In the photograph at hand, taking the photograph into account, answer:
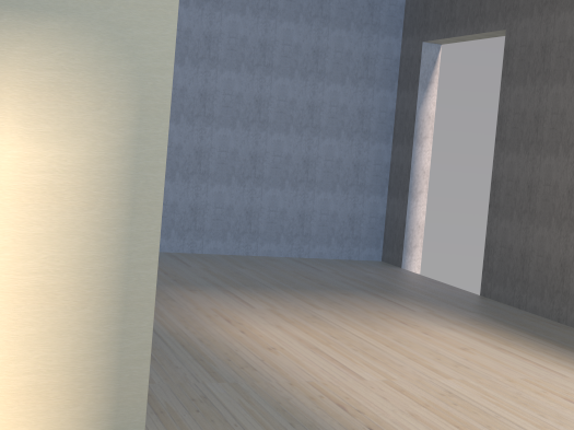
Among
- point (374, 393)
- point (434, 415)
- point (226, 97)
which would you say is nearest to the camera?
point (434, 415)

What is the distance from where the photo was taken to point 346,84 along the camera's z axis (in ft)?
29.3

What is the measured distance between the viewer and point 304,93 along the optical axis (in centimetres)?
881

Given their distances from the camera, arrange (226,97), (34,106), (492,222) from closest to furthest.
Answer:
(34,106)
(492,222)
(226,97)

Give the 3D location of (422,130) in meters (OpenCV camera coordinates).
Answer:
(1.23, -0.76, 8.72)

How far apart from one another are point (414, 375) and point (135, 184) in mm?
1996

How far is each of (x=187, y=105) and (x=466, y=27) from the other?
8.14 ft

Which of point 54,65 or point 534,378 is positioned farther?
point 534,378

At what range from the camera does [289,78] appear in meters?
8.76

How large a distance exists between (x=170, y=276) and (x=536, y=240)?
2652mm

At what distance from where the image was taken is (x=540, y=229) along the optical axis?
6692 mm

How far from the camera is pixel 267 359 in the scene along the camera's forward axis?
4.69m

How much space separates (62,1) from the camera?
3008 mm

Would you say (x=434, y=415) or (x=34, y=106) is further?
(x=434, y=415)

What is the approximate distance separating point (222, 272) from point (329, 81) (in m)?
2.31

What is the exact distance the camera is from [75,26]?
3028 mm

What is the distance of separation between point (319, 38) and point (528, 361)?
4531 millimetres

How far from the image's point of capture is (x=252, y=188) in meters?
8.75

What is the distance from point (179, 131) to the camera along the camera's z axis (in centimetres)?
849

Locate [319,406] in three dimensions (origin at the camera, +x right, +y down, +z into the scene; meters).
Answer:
(0.13, 0.77, 3.92)

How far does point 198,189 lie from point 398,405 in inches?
191

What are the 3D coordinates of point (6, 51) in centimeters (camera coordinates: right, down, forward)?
(-83, -49, 297)

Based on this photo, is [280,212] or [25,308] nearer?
[25,308]
